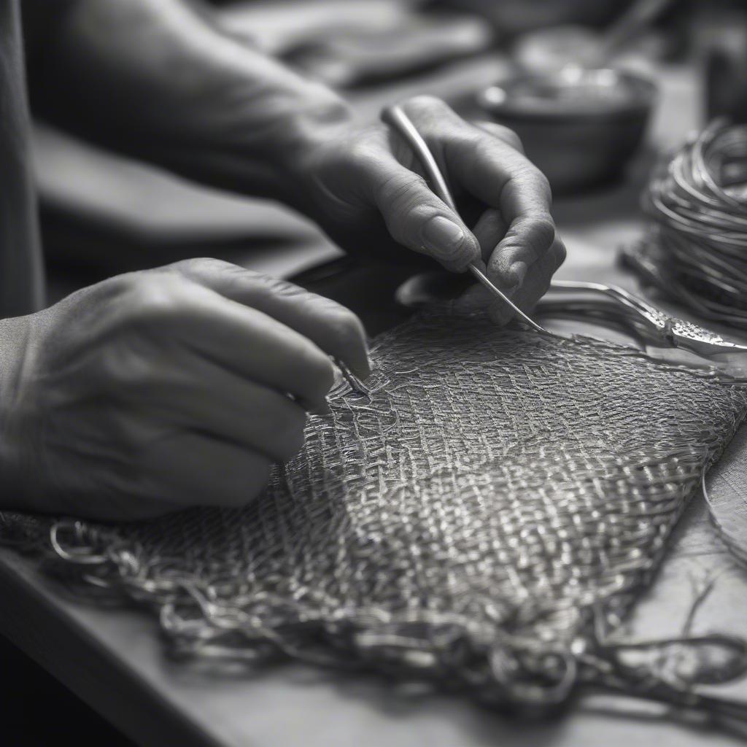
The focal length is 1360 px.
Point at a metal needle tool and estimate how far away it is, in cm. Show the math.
Position in the image: (441, 191)
Endpoints: (390, 106), (545, 333)
Size in pixels = sqrt((545 - 390)^2 + (333 - 106)^2) = 275 px
True size ≈ 12.3 cm
Distance = focal length * true size / size in pixels = 1360 * 12.3 / 275 = 60.8 cm
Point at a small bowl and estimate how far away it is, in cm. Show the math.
Position in the image: (574, 121)
Endpoints: (478, 104), (645, 130)
Size in pixels = sqrt((645 - 478)^2 + (130 - 104)^2) = 169 px
True size ≈ 9.7 cm
Distance = focal length * true size / size in pixels = 1360 * 9.7 / 169 = 78.1 cm
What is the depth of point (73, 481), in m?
0.469
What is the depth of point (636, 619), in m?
0.449
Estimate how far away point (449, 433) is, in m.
0.505
